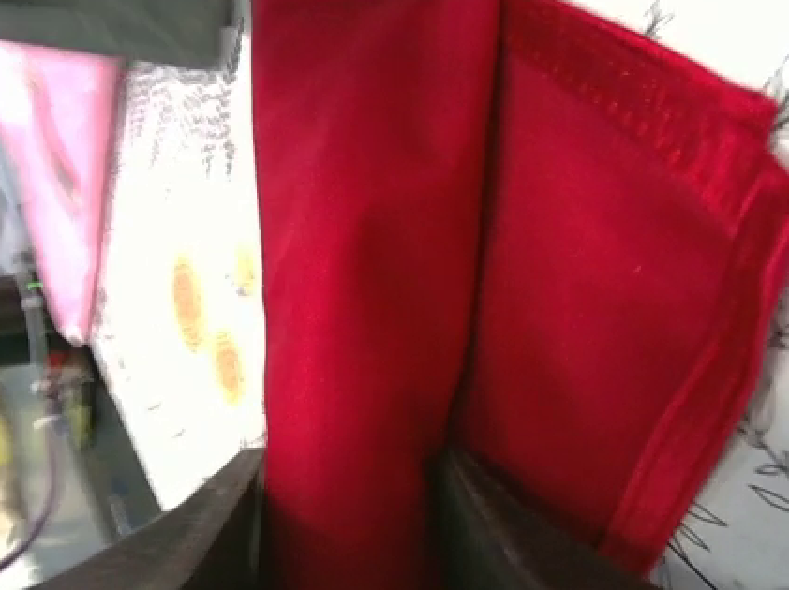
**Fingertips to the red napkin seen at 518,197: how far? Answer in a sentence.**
The straight-line distance between the gripper tips and the red napkin seen at 518,197 is 6.1 cm.

